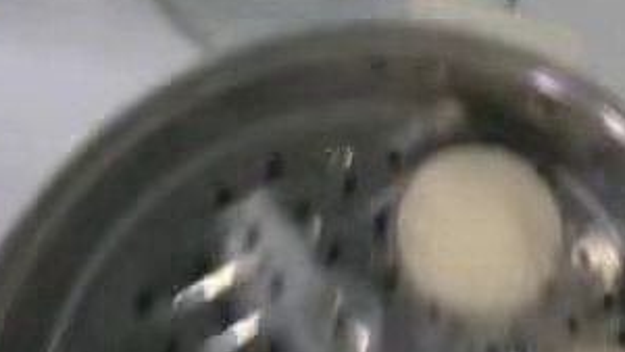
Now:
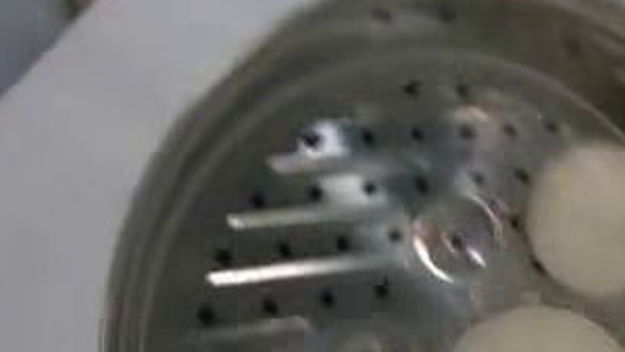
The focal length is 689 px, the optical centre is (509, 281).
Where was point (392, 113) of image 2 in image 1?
[213, 228]
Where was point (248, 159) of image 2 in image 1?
[82, 350]
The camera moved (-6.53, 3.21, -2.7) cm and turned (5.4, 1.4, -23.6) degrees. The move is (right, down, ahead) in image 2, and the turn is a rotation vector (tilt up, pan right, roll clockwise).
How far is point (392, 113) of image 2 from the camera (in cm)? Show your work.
Match in image 1: (213, 228)
Lens distortion: small
Corrected for the turn = (213, 228) rotated by (-5.4, -1.4, 23.6) degrees = (230, 174)
Parallax in x = 230 − 392 = -162 px
Pixels from centre = 230 − 509 = -279 px
Depth = (focal length × move right − pixels from centre × move ahead) ÷ parallax = (689 × (-6.53) − (-279) × (-2.7)) ÷ (-162) = (-4499.17 − 753.3) ÷ (-162) = -5252.47 ÷ (-162) = 32.4 cm
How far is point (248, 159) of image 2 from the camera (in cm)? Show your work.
Match in image 1: (82, 350)
Lens distortion: small
Corrected for the turn = (82, 350) rotated by (-5.4, -1.4, 23.6) degrees = (53, 232)
Parallax in x = 53 − 248 = -195 px
Pixels from centre = 53 − 509 = -456 px
Depth = (focal length × move right − pixels from centre × move ahead) ÷ parallax = (689 × (-6.53) − (-456) × (-2.7)) ÷ (-195) = (-4499.17 − 1231.2) ÷ (-195) = -5730.37 ÷ (-195) = 29.4 cm
